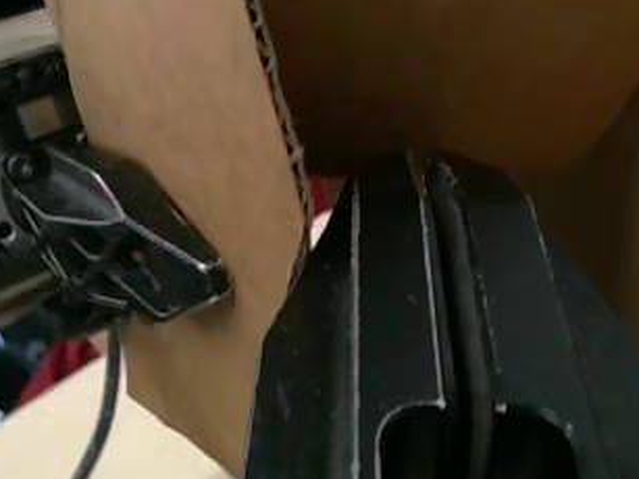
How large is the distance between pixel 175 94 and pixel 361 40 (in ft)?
0.078

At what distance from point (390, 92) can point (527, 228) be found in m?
0.032

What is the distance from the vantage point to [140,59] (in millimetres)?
105

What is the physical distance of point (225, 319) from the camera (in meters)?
0.116

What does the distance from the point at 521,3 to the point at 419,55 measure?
1.3cm

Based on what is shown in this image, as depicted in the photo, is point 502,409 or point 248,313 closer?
point 502,409

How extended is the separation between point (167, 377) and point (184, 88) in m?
0.080

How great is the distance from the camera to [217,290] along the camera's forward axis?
0.351 ft

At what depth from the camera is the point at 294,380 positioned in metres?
0.064

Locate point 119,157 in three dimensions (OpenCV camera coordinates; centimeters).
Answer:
(-3.3, -1.4, 13.4)

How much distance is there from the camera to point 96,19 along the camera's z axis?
119mm

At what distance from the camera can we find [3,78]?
16.9cm

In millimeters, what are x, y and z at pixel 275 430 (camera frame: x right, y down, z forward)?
(-3, 14, 62)

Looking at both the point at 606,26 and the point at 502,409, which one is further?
the point at 606,26

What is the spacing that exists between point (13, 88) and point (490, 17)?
11.3cm

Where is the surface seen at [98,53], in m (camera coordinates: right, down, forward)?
(-0.034, -0.029, 0.124)

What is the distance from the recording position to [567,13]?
0.303 feet

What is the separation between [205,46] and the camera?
0.268 feet

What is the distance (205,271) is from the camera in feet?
0.345

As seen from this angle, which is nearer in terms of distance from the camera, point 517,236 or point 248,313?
point 517,236

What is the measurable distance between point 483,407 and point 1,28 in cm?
14.9
